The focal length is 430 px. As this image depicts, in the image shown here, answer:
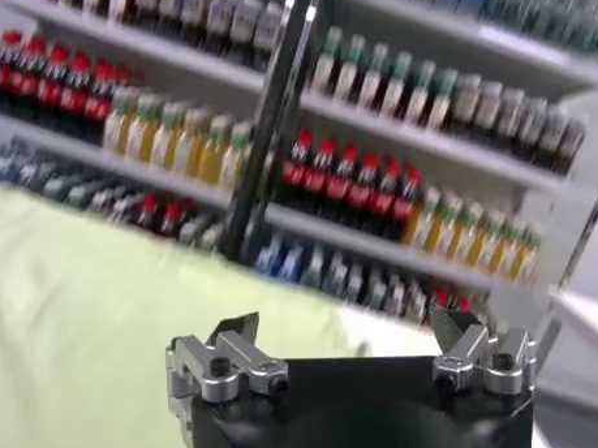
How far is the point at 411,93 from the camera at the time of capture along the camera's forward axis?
1.14m

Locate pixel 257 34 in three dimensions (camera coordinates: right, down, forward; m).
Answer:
(-0.111, -0.516, 1.189)

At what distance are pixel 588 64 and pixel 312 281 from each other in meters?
0.95

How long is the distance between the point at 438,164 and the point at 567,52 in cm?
46.3

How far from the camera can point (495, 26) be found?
1134mm

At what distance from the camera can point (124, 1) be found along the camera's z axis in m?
1.16

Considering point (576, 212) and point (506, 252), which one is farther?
point (576, 212)

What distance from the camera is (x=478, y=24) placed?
113.0cm

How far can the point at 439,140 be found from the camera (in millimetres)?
1123

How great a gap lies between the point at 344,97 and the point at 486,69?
0.45 metres

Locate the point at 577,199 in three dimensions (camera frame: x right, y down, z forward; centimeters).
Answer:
(85.9, -7.5, 125.1)

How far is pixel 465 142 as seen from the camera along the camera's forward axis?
1.16 metres

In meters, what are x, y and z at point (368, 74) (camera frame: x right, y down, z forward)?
(0.183, -0.392, 1.123)

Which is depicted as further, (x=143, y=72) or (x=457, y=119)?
(x=143, y=72)

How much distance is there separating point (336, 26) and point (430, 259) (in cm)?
74.4

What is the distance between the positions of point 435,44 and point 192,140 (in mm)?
738

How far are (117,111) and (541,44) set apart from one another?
1154mm

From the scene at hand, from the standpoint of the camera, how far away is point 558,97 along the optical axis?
4.013 feet

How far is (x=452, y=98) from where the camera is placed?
113.3 centimetres

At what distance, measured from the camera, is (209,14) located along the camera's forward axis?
1.18 metres
